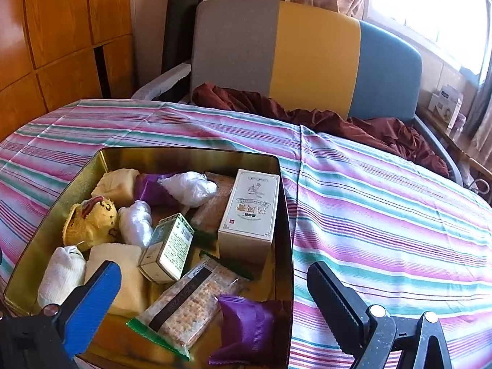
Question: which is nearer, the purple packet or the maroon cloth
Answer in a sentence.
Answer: The purple packet is in front.

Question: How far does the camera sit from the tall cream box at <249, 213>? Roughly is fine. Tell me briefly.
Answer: Somewhere near 22 centimeters.

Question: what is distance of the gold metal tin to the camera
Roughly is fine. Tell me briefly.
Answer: Looks like 21 centimeters.

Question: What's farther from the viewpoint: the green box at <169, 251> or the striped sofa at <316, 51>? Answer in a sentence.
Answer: The striped sofa is the more distant one.

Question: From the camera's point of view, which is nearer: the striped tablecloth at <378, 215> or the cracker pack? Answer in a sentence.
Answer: That's the cracker pack.

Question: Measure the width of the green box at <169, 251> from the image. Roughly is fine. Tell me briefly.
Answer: Probably around 4 centimeters.

